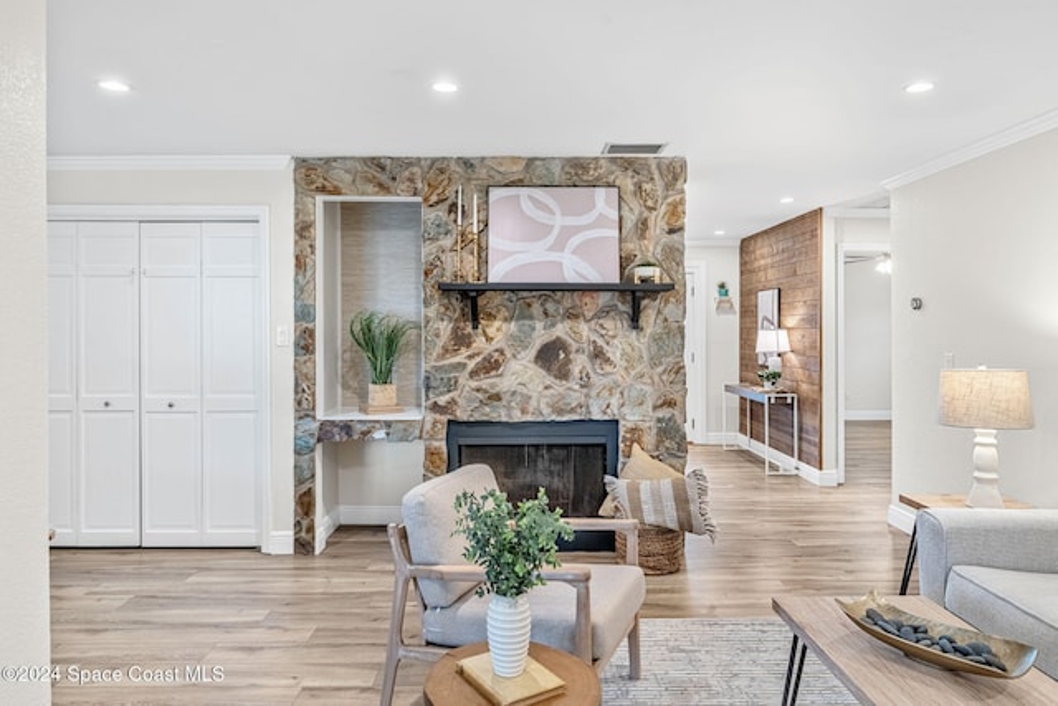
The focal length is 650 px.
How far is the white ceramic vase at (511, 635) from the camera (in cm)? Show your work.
Endpoints: (508, 597), (508, 678)
Physical size ≈ 20.7 cm
Size in the image = 678 − 597 = 81 px
Depth = focal length × physical size / size in the image = 650 × 20.7 / 81 = 166.1 cm
